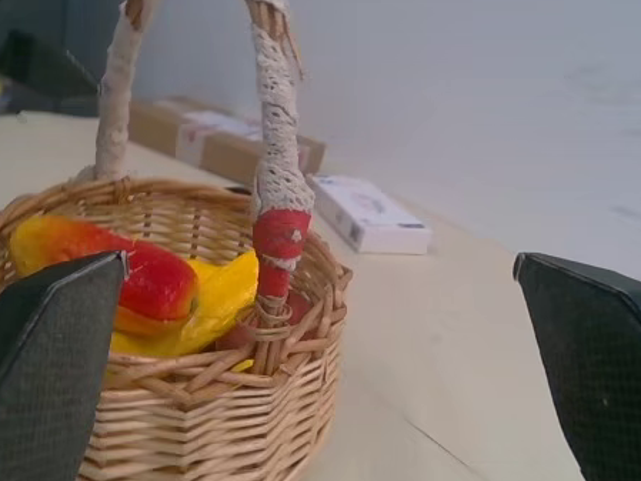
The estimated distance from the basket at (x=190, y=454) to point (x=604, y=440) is 175 mm.
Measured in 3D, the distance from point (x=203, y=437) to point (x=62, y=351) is 159 mm.
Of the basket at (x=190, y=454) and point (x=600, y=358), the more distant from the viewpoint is the basket at (x=190, y=454).
